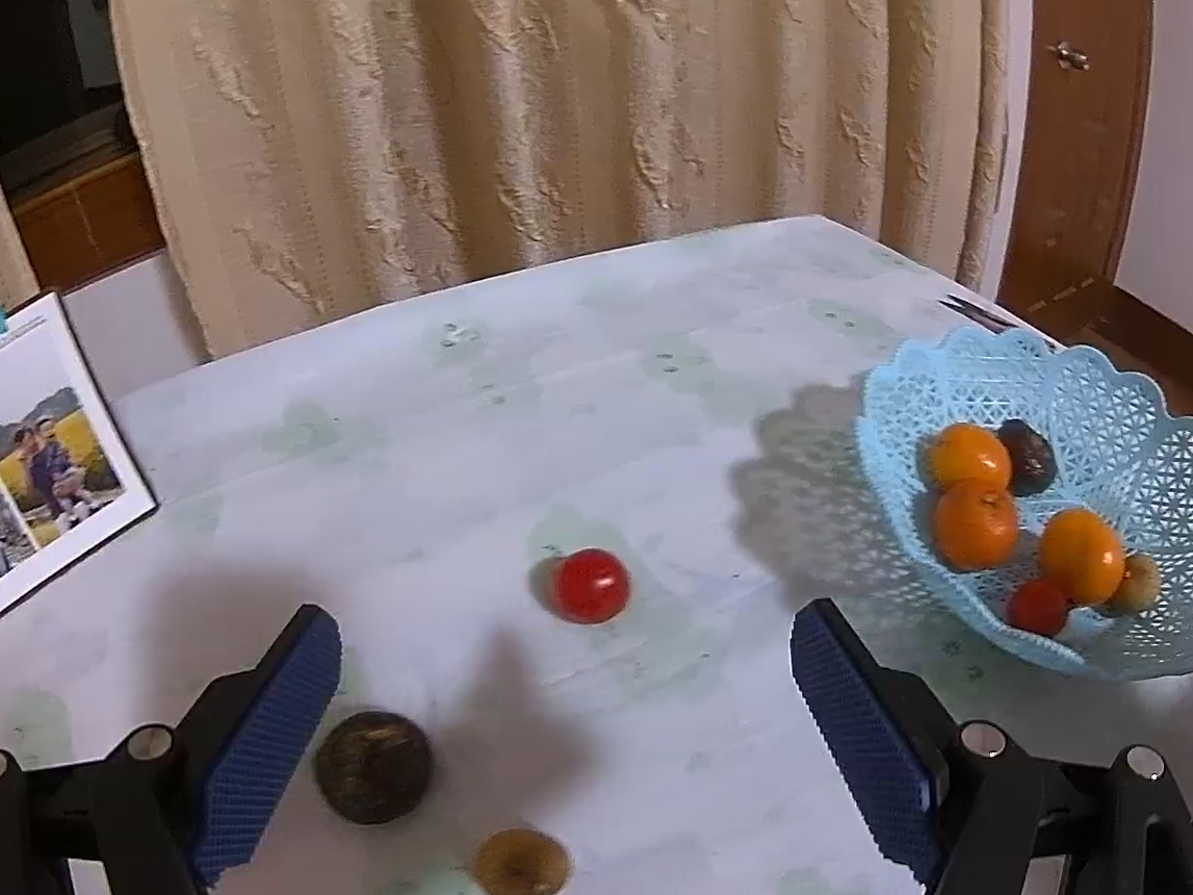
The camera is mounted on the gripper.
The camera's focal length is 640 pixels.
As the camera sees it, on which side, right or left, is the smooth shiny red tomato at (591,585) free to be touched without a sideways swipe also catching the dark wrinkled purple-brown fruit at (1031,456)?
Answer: Left
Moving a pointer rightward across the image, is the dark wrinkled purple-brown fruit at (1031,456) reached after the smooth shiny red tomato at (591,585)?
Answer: Yes
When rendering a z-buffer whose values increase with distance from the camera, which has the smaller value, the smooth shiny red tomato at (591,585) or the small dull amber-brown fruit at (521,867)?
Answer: The small dull amber-brown fruit
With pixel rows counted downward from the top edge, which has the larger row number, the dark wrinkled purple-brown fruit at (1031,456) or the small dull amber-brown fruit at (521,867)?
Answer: The small dull amber-brown fruit
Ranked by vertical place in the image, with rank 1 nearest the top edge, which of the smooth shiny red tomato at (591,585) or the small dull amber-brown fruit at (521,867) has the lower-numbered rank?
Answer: The smooth shiny red tomato
